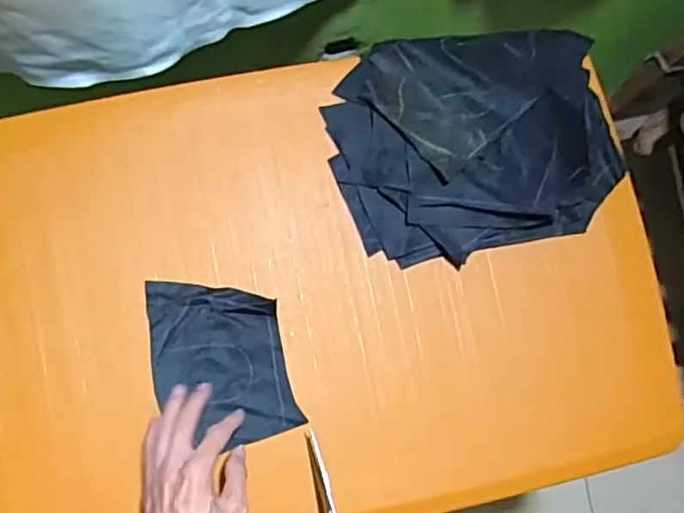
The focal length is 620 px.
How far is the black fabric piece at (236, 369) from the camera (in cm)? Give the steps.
Edges: (226, 288), (226, 450)
True size ≈ 16.5 cm
Apparent size = 450 − 288 = 162 px
Distance from the camera = focal length × true size / apparent size = 620 × 16.5 / 162 = 63.1 cm
